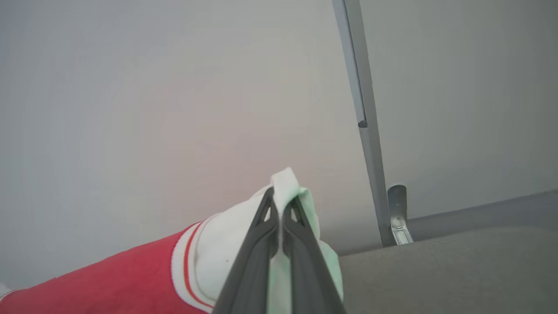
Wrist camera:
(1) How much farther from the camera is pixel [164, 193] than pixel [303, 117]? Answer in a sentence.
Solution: I'd say 0.067 metres.
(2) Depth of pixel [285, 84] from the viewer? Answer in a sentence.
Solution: The camera is 0.373 metres from pixel [285, 84].
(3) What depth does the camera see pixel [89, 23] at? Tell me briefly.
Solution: Depth: 0.332 metres.
